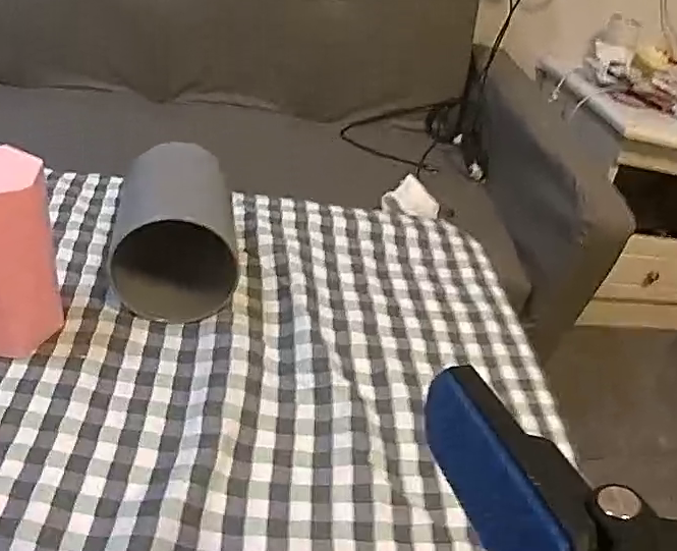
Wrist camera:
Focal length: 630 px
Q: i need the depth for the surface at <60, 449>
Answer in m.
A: Roughly 0.259 meters.
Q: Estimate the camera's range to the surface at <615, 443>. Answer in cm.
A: 106.9 centimeters, roughly.
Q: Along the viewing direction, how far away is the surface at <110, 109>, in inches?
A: Roughly 40.6 inches from the viewpoint.
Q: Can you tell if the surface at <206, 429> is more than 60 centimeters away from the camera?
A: no
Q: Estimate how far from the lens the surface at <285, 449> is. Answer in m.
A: The surface at <285, 449> sits about 0.296 meters away.
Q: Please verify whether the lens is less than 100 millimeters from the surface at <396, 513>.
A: no
